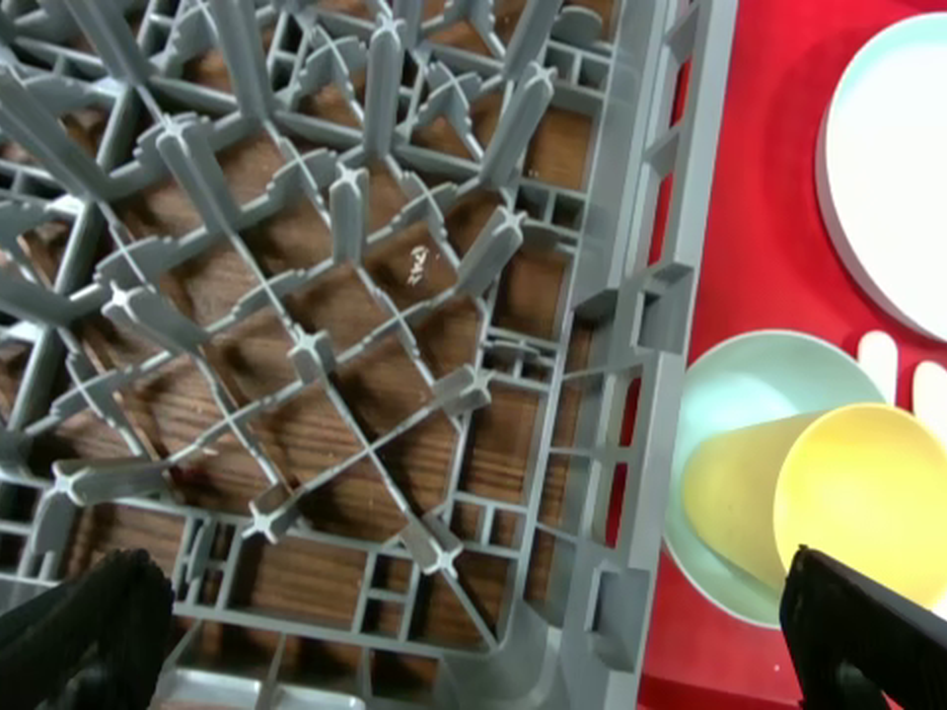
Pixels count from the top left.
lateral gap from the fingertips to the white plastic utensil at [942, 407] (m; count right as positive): 0.236
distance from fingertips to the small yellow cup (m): 0.203
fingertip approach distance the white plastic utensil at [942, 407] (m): 0.208
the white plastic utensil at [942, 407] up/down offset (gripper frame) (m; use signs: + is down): 0.092
